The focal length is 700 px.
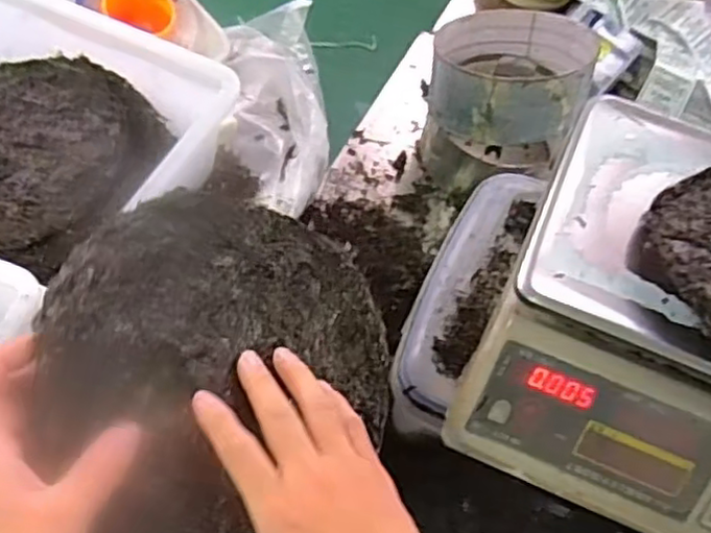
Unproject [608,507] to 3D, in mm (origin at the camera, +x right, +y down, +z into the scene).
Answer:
(205, 200, 572)

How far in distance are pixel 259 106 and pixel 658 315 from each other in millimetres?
448

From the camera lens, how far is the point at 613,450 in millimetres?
574

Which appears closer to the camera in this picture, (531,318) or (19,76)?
(531,318)

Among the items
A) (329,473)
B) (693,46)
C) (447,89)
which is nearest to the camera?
(329,473)

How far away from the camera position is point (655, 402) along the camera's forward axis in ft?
1.870

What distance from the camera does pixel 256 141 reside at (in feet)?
2.494

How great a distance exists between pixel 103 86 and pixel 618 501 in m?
0.600

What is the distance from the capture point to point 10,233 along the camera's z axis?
606 mm

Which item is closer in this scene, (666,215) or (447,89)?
(666,215)

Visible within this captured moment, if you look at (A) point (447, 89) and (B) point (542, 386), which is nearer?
(B) point (542, 386)

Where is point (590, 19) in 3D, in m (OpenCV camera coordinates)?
(0.321, -0.335, 1.102)

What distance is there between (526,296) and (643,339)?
0.093m

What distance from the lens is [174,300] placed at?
0.385 metres

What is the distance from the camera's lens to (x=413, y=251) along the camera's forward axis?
922 mm

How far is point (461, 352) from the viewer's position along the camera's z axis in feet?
2.116

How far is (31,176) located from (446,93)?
0.506 meters

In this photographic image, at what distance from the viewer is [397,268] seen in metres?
0.889

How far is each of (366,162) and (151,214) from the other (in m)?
0.636

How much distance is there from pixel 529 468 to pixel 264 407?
0.307 metres

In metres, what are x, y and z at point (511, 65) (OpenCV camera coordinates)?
(0.207, -0.268, 1.061)

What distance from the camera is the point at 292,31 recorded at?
0.864m

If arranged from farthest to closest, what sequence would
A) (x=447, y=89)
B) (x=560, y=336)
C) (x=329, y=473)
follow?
(x=447, y=89) → (x=560, y=336) → (x=329, y=473)
